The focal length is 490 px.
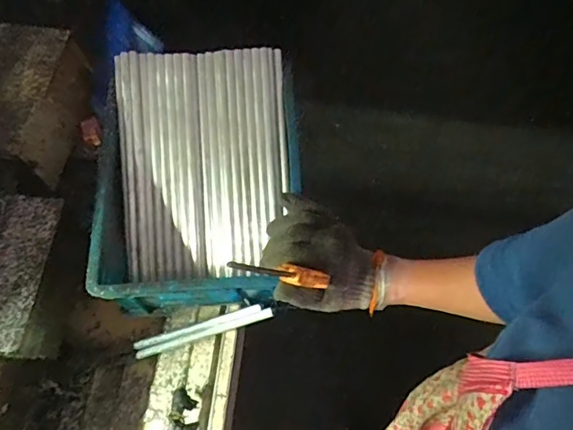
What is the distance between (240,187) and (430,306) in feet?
0.946

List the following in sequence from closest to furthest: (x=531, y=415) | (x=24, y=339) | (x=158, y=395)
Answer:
(x=531, y=415) < (x=24, y=339) < (x=158, y=395)

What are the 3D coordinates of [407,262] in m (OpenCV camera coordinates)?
(0.139, 0.055, 0.561)

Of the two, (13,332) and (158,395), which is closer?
(13,332)

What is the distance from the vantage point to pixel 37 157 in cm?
72.9

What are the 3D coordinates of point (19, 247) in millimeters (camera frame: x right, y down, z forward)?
(-325, 40, 594)

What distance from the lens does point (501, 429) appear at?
0.292m

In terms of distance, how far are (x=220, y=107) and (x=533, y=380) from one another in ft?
1.718

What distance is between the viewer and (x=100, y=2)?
130.1cm

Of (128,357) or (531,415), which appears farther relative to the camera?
(128,357)

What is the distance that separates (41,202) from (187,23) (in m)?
0.923

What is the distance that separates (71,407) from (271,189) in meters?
0.440

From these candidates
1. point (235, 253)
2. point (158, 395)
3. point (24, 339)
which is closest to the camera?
point (24, 339)

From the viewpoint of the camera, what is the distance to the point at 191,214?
66.4 cm

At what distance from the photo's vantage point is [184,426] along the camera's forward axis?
65.6 cm

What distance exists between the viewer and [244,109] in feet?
2.203

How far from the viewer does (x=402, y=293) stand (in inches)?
21.55

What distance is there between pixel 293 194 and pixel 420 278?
0.174 m

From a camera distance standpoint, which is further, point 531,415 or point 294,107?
point 294,107

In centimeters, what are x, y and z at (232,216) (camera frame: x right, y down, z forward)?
(-7.3, 0.2, 66.2)

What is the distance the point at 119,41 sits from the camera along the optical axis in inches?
54.80

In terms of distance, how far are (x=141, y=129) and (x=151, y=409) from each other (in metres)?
0.408

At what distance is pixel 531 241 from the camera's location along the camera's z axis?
0.424 metres
